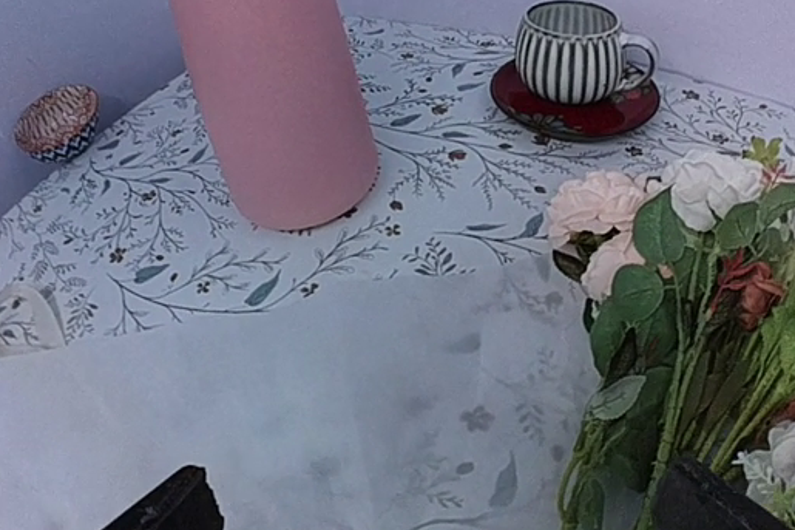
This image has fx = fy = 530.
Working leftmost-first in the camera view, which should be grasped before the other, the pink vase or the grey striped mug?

the pink vase

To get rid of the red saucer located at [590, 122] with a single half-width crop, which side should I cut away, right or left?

right

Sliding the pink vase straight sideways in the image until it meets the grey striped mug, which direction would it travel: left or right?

right

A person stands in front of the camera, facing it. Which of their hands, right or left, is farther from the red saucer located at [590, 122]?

right

